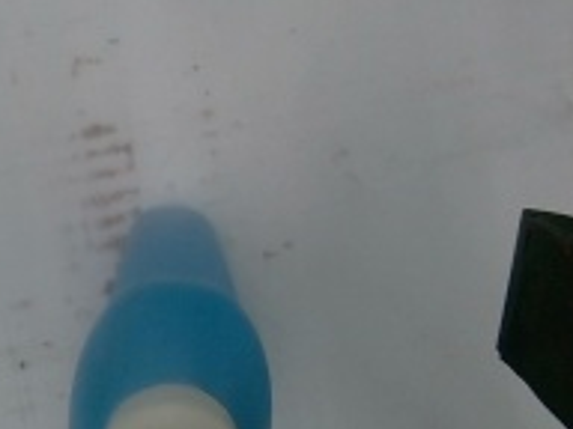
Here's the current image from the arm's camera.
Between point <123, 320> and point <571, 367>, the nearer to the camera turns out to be point <571, 367>.
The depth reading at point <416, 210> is thirty-three centimetres.
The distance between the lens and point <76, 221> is thirty centimetres.
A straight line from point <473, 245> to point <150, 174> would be sixteen centimetres long.
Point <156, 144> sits thirty centimetres from the camera.
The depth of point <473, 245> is thirty-four centimetres.
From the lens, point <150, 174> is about thirty centimetres away.
